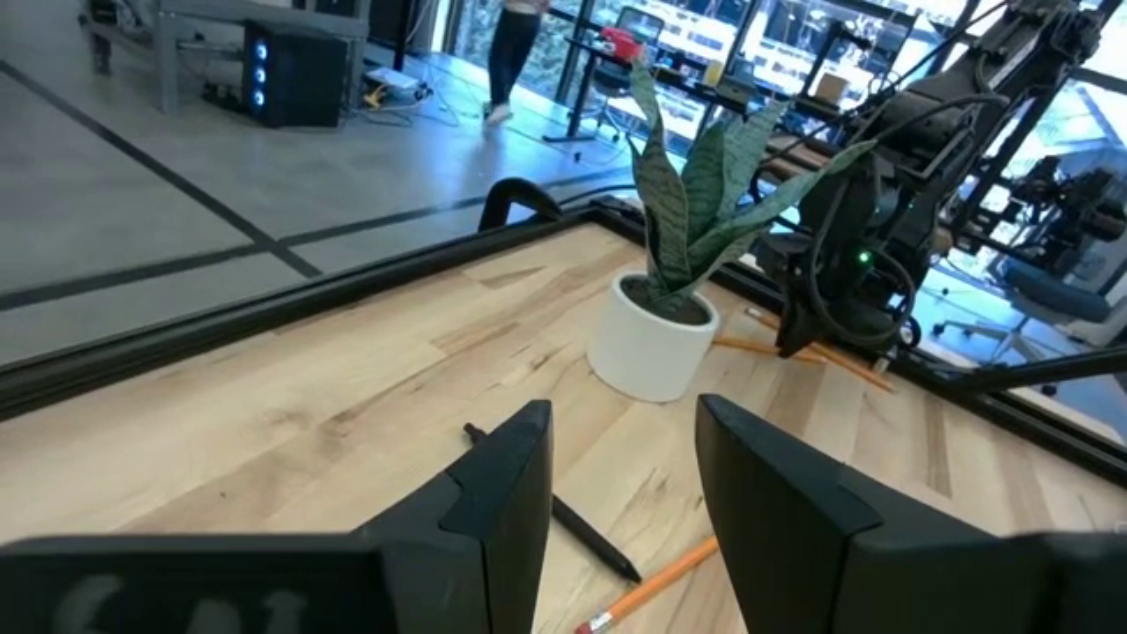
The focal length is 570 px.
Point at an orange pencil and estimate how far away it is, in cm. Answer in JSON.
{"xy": [640, 596], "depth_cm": 31.1}
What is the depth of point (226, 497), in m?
0.29
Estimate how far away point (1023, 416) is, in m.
0.67
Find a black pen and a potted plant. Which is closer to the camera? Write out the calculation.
Black pen: pixel (573, 522), depth ≈ 33.8 cm
Potted plant: pixel (652, 342), depth ≈ 45.1 cm
Compare the depths: 33.8 < 45.1
Closer: black pen
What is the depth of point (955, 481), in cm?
52.0
